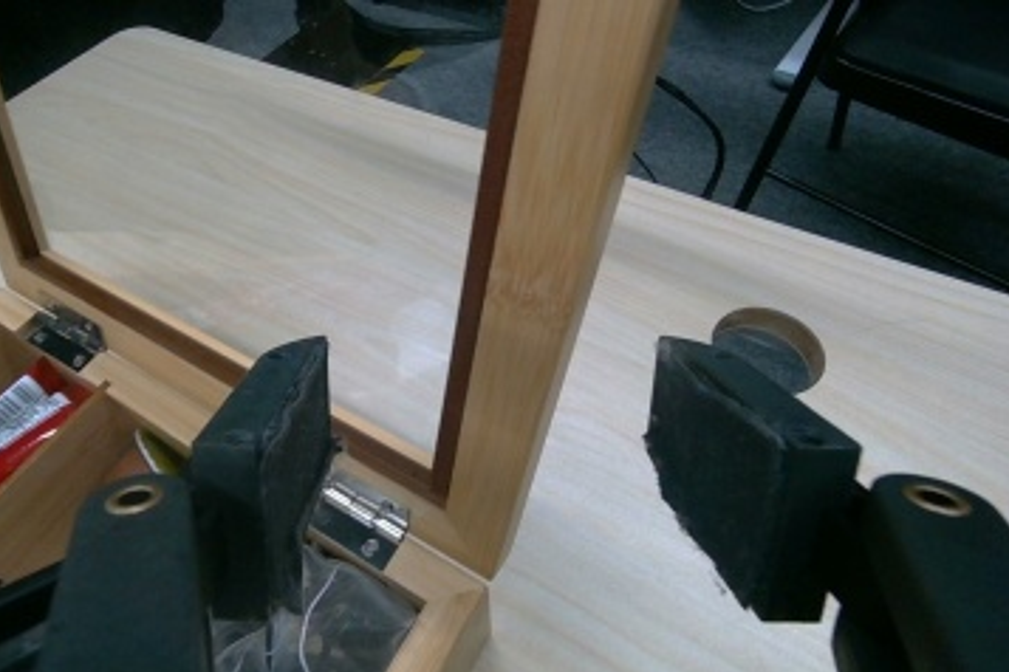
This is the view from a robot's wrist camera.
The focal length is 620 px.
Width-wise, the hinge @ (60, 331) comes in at 18mm.
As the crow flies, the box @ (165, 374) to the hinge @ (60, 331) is 59mm.
